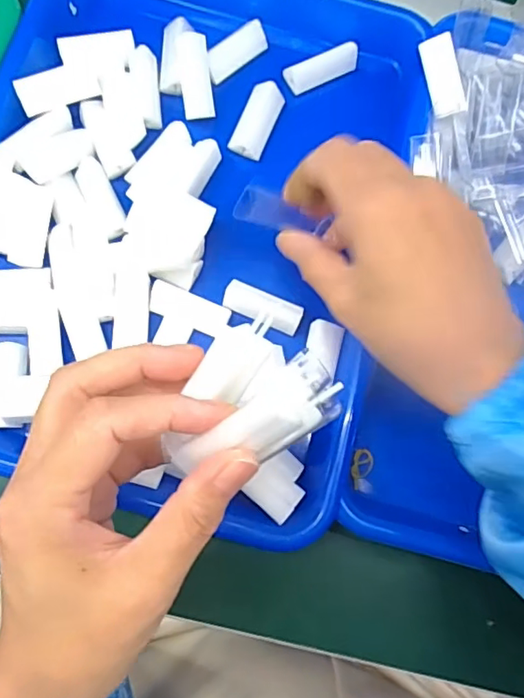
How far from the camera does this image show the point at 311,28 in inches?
14.24

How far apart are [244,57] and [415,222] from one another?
0.641ft

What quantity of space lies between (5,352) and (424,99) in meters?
0.283

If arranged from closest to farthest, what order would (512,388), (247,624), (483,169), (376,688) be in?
1. (512,388)
2. (247,624)
3. (483,169)
4. (376,688)

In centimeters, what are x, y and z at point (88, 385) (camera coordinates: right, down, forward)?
(-6.6, 1.4, 20.4)

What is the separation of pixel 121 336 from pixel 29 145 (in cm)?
12.3

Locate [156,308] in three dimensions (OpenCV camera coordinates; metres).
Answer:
(-0.060, -0.023, 0.306)

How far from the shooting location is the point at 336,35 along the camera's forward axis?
1.170 feet

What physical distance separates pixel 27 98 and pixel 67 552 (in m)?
0.260

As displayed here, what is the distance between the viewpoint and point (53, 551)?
0.181m

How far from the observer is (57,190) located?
314mm

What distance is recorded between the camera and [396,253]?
22.4cm

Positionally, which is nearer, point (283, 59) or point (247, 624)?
point (247, 624)

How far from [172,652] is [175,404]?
11.01 inches

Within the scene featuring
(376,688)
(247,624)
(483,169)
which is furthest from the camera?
(376,688)

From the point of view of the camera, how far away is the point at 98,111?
12.65 inches

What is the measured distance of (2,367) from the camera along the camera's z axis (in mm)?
291

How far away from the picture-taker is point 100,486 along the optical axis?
239 millimetres

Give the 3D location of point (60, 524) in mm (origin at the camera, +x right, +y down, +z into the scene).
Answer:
(-67, 59, 180)

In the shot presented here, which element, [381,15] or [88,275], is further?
[381,15]

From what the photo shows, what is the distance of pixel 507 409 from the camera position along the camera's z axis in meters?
0.206

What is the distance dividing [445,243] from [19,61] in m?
0.271

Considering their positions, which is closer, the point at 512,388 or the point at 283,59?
the point at 512,388
